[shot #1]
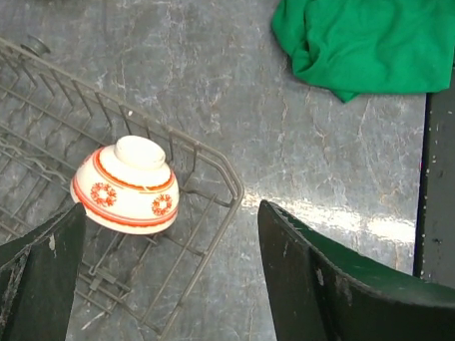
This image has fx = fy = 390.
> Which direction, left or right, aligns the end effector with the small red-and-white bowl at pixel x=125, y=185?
left
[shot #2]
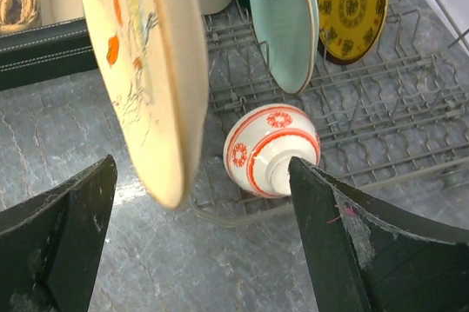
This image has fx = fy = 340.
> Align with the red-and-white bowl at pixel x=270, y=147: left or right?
right
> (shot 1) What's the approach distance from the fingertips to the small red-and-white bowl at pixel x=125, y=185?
5.2 inches
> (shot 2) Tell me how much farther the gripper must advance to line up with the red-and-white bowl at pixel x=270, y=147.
4.9 inches
